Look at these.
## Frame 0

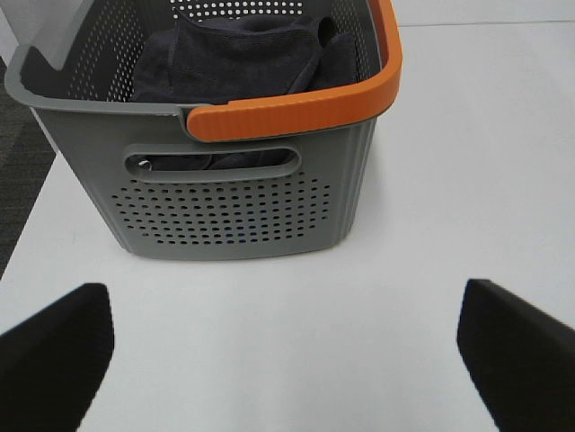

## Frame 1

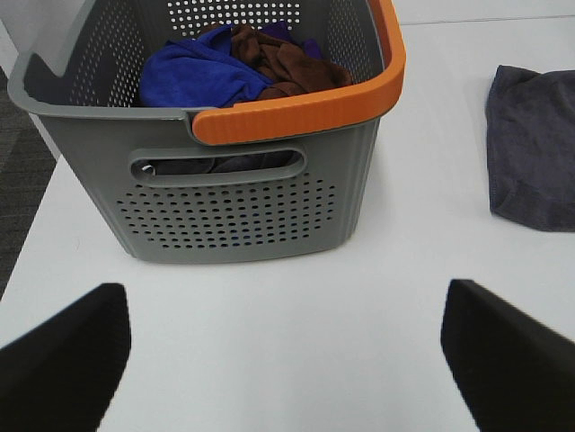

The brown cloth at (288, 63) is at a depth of 0.473 m.
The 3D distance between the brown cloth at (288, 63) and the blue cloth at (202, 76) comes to 0.093 m.
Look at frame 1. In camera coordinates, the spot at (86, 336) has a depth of 0.096 m.
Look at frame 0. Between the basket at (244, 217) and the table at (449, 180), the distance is 0.245 m.
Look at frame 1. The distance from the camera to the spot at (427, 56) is 0.631 m.
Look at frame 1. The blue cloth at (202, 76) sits 0.481 m from the camera.
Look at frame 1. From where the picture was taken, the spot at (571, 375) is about 0.074 m away.
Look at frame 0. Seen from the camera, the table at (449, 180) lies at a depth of 0.477 m.
